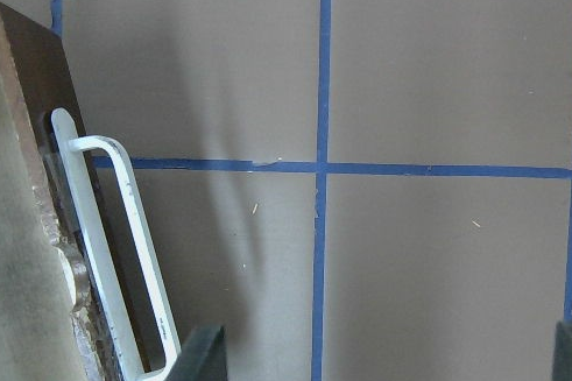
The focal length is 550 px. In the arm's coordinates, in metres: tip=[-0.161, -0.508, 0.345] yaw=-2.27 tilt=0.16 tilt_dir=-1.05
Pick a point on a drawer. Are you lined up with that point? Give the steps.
Drawer: at (29, 63)
Where the gripper would land: (351, 226)
Offset right in the image ≈ -0.196 m
Offset up in the image ≈ 0.118 m
Image right, in the arm's axes = (cos(yaw), sin(yaw)) = (cos(-2.27), sin(-2.27)) = (-0.644, -0.765)
Image up, in the arm's axes = (-sin(yaw), cos(yaw)) = (0.765, -0.644)
Move = offset right · image right + offset up · image up = -0.196 · (-0.644, -0.765) + 0.118 · (0.765, -0.644) = (0.216, 0.074) m
Goal = tip + move = (-0.161, -0.508) + (0.216, 0.074) = (0.055, -0.434) m
Distance to move = √(0.216² + 0.074²) = 0.228 m
Lined up (within 0.02 m)? 0.228 ≥ 0.02, so no
